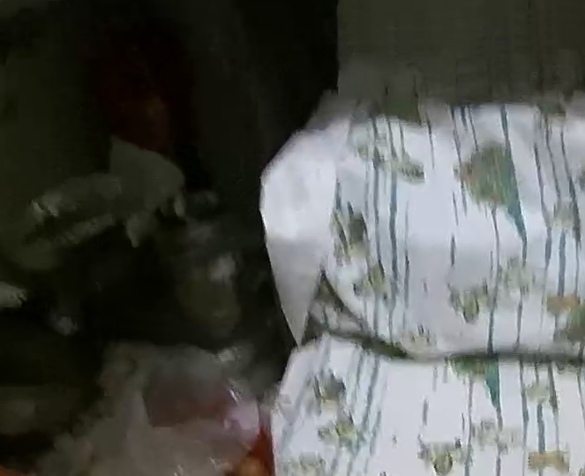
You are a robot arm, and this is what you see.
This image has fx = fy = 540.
1. How far off is the spot at pixel 393,265 from whoever took this picture?
approximately 56.2 cm
2. How far off is the spot at pixel 50,349 from whoever took this picture?
approximately 60.0 cm
3. How far off is the spot at pixel 166,418 from whoever took this picture?
approximately 59.7 cm
4. How far off is the spot at pixel 557,360 from whoever took this picture?
approximately 56.6 cm
5. How far off is the spot at pixel 206,363 from whoever took this picture?
approximately 67.0 cm
6. How far off is the spot at pixel 390,119 from whoever took this picture?
approximately 61.3 cm
